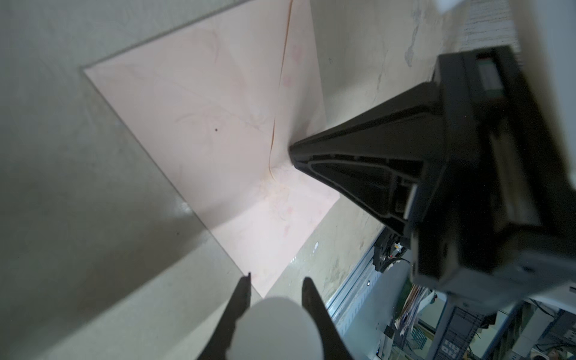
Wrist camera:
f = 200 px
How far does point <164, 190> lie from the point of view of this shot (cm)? 8.9
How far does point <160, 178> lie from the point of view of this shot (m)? 0.086
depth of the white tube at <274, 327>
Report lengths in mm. 54
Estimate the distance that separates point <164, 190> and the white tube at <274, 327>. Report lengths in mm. 68
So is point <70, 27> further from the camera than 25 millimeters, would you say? yes
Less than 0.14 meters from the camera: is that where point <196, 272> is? yes
